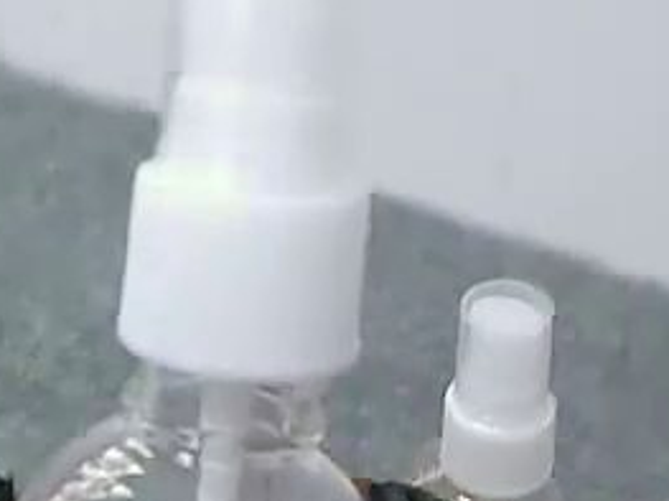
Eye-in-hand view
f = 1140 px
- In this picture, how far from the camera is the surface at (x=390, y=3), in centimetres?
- The distance from the camera to the surface at (x=390, y=3) is 47.0 centimetres.
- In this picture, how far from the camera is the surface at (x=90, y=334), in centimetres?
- The distance from the camera to the surface at (x=90, y=334) is 42.3 centimetres.
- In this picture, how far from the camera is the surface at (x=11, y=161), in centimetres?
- The distance from the camera to the surface at (x=11, y=161) is 50.8 centimetres.
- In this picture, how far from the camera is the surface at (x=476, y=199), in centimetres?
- The distance from the camera to the surface at (x=476, y=199) is 50.3 centimetres.
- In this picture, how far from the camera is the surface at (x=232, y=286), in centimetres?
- The distance from the camera to the surface at (x=232, y=286) is 10.1 centimetres.
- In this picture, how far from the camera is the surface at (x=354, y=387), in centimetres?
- The distance from the camera to the surface at (x=354, y=387) is 41.7 centimetres.
